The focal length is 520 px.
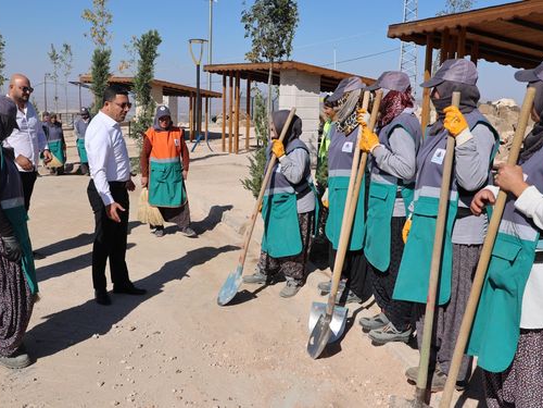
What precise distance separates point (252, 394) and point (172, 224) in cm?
485

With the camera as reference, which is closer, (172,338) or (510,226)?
(510,226)

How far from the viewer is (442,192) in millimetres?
2449

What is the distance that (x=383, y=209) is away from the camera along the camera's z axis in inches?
139

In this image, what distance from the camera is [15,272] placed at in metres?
3.25

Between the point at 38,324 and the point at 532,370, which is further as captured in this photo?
the point at 38,324

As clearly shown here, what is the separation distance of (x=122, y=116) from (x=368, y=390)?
2.84 m

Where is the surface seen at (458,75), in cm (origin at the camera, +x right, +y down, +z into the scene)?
(98, -67, 270)

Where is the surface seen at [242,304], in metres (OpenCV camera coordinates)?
(-0.25, 0.88, 4.54)

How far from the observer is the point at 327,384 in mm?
3251

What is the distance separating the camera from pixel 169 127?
22.2 ft

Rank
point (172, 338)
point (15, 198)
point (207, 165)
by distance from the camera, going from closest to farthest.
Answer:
point (15, 198) < point (172, 338) < point (207, 165)

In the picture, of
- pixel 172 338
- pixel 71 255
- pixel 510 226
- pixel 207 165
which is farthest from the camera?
pixel 207 165

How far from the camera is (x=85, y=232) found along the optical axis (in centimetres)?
710

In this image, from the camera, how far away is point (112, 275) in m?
4.68

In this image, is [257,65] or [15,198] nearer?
[15,198]

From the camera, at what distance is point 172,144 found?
6.70 meters

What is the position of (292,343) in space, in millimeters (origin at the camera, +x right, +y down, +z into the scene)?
(157, 1024, 3807)

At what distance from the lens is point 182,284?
509 cm

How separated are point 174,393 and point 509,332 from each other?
6.40ft

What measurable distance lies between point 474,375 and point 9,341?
9.57 ft

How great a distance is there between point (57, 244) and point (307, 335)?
12.8 feet

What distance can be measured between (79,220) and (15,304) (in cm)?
467
